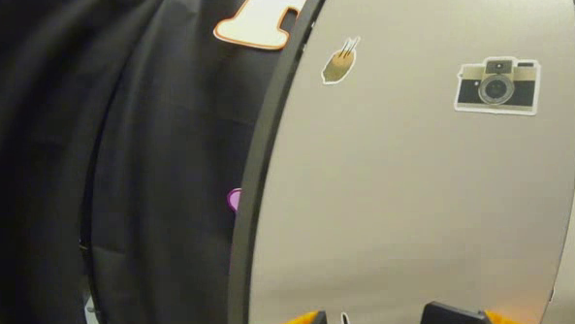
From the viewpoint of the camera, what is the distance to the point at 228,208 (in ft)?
1.991

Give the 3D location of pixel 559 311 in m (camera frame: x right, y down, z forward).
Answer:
(0.353, 0.245, 0.254)

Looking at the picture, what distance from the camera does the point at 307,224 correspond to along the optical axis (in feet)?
0.724

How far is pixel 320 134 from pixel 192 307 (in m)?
0.578

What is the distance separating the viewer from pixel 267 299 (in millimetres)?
247

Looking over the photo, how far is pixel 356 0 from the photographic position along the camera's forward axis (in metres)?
0.250

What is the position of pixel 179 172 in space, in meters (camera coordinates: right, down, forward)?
(-0.222, 0.020, 0.605)

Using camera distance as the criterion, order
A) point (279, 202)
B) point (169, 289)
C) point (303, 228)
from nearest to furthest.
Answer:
1. point (303, 228)
2. point (279, 202)
3. point (169, 289)

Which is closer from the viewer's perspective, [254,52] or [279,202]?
[279,202]

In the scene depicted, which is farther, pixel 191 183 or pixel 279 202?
pixel 191 183

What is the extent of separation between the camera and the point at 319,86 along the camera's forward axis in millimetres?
248

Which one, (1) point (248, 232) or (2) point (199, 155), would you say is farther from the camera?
(2) point (199, 155)

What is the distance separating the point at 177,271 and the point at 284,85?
0.516 meters

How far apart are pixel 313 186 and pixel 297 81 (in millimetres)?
118

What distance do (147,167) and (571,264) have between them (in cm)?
75.3

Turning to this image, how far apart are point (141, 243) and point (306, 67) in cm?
54.0

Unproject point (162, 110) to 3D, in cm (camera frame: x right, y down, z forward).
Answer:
(-26.7, -11.8, 60.1)

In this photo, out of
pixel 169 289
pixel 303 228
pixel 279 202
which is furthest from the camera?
pixel 169 289

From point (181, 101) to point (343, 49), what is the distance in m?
0.457

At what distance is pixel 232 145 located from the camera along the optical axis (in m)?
0.606

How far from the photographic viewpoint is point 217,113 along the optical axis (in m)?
0.609

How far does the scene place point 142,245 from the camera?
59.0cm

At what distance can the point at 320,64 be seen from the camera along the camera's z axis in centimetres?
25.7
